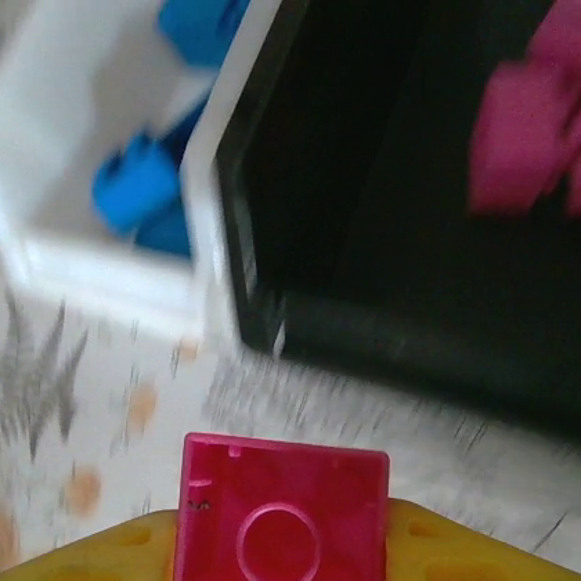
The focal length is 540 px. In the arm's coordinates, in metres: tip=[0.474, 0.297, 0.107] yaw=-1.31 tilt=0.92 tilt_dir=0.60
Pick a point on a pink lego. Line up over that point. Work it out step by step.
Pink lego: pixel (284, 560)
Spot straight below the gripper: (273, 537)
Gap right in the image ≈ 0.007 m
Gap up in the image ≈ -0.003 m
Image right, in the arm's axes = (cos(yaw), sin(yaw)) = (cos(-1.31), sin(-1.31)) = (0.258, -0.966)
Image up, in the arm's axes = (-sin(yaw), cos(yaw)) = (0.966, 0.258)
Move = gap right × image right + gap up × image up = 0.007 × (0.258, -0.966) + (-0.003) × (0.966, 0.258) = (-0.001, -0.008) m
New position = tip + move = (0.474, 0.297) + (-0.001, -0.008) = (0.473, 0.289) m
Length of the move = √((-0.001)² + (-0.008)²) = 0.008 m
Already lined up (within 0.02 m)? 0.008 < 0.02, so yes
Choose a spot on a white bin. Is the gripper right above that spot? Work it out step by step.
White bin: pixel (42, 235)
Spot straight below the gripper: (273, 537)
Gap right in the image ≈ -0.116 m
Gap up in the image ≈ 0.120 m
Image right, in the arm's axes = (cos(yaw), sin(yaw)) = (cos(-1.31), sin(-1.31)) = (0.258, -0.966)
Image up, in the arm's axes = (-sin(yaw), cos(yaw)) = (0.966, 0.258)
Move = gap right × image right + gap up × image up = -0.116 × (0.258, -0.966) + 0.120 × (0.966, 0.258) = (0.086, 0.143) m
New position = tip + move = (0.474, 0.297) + (0.086, 0.143) = (0.560, 0.440) m
Length of the move = √(0.086² + 0.143²) = 0.167 m
Lined up (within 0.02 m)? 0.167 ≥ 0.02, so no
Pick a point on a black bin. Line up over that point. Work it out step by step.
Black bin: pixel (443, 305)
Spot straight below the gripper: (273, 537)
Gap right in the image ≈ 0.029 m
Gap up in the image ≈ 0.076 m
Image right, in the arm's axes = (cos(yaw), sin(yaw)) = (cos(-1.31), sin(-1.31)) = (0.258, -0.966)
Image up, in the arm's axes = (-sin(yaw), cos(yaw)) = (0.966, 0.258)
Move = gap right × image right + gap up × image up = 0.029 × (0.258, -0.966) + 0.076 × (0.966, 0.258) = (0.081, -0.008) m
New position = tip + move = (0.474, 0.297) + (0.081, -0.008) = (0.555, 0.289) m
Length of the move = √(0.081² + (-0.008)²) = 0.081 m
Already lined up (within 0.02 m)? 0.081 ≥ 0.02, so no
